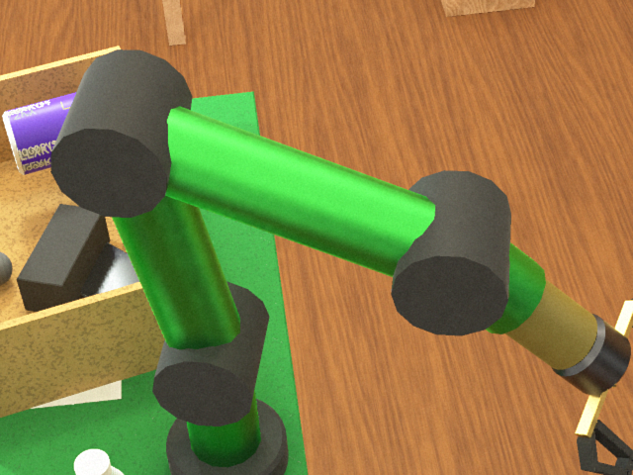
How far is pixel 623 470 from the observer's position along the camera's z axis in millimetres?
1095

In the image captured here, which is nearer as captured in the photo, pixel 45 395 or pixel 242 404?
pixel 242 404

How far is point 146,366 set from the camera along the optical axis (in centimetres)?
135.5

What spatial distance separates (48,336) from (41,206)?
0.31 metres

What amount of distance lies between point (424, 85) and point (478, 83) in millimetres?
127

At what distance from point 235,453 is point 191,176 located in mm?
344

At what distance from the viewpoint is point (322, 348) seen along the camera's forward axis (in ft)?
8.45

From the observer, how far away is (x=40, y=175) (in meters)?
1.59

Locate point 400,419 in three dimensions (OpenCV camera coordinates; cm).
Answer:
(15.4, 33.5, 244.2)

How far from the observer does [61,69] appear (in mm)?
1554

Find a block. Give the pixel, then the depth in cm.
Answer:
(62,258), 141.2 cm

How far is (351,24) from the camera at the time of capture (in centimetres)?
335.7

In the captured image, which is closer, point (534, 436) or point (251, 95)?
point (251, 95)

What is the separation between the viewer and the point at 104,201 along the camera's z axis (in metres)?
0.98

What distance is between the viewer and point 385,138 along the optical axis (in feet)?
9.93

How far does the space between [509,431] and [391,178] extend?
732mm

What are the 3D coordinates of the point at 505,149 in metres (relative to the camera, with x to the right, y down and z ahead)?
(0.426, -0.197, 2.975)

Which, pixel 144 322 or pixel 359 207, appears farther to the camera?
pixel 144 322
